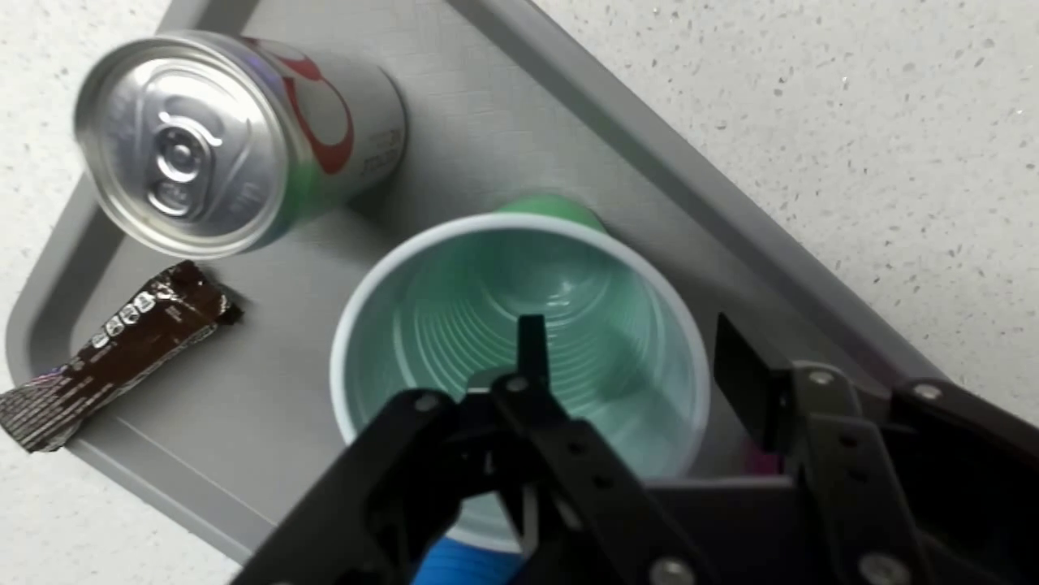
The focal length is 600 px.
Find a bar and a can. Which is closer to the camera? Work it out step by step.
Bar: pixel (122, 350), depth ≈ 25.9 cm
Can: pixel (252, 146), depth ≈ 14.3 cm
Comparison: 14.3 < 25.9
Closer: can
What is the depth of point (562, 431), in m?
0.10
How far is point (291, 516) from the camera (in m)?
0.09
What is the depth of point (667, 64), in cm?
22.8
